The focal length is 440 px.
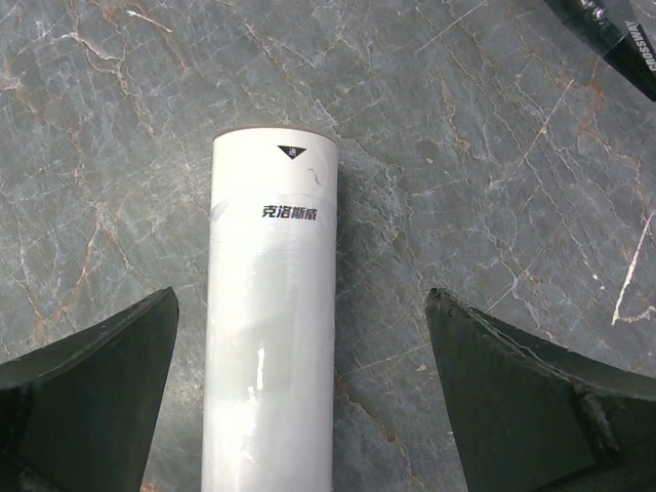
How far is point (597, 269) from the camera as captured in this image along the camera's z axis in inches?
10.19

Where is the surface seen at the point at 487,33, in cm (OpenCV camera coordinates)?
(9.6, -12.9, 27.2)

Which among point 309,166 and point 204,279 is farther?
point 204,279

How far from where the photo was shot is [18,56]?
28.0 centimetres

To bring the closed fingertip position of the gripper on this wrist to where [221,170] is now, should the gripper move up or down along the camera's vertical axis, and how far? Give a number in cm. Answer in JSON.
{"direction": "up", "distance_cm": 5.3}

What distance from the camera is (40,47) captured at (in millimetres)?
280

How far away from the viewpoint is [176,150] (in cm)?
27.1

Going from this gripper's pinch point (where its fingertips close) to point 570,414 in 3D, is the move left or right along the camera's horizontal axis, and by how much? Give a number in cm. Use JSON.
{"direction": "right", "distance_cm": 4.7}

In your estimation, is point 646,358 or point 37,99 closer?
point 646,358

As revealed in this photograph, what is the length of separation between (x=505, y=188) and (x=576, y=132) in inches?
2.08

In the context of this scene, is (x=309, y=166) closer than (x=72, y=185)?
Yes

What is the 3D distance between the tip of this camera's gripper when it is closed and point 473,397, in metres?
0.06

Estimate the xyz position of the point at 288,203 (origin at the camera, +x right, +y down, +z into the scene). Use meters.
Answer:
(-0.018, -0.019, 0.202)

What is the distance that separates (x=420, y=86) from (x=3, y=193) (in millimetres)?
271

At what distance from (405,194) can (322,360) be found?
0.365ft

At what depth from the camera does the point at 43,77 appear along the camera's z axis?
0.912 ft

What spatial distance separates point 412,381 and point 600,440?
0.20 meters

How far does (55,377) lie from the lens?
7.5 cm

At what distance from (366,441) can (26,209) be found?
25.3 cm

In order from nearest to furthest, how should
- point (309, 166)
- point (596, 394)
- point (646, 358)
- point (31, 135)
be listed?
point (596, 394), point (309, 166), point (646, 358), point (31, 135)

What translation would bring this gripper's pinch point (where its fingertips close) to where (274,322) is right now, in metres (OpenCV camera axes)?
(-0.016, 0.017, 0.052)

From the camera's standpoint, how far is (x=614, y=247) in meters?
0.26

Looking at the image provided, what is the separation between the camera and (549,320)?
0.26m

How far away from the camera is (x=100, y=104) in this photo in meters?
0.28

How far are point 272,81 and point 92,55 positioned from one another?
4.71 inches

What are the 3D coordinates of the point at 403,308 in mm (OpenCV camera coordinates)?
(43, 36, 260)

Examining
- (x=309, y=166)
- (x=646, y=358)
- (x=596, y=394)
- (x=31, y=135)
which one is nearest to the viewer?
(x=596, y=394)
